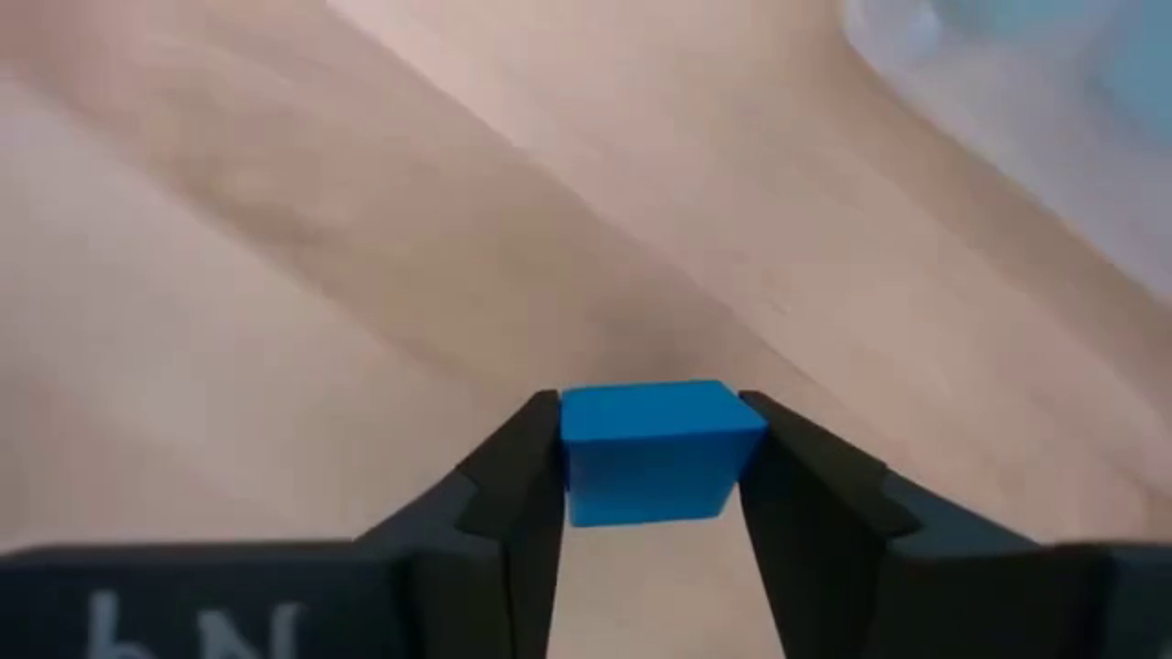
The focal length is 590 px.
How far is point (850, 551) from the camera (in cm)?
6.1
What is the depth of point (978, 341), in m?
0.130
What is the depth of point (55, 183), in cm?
11.0
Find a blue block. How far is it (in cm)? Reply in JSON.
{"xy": [654, 449], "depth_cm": 8.8}
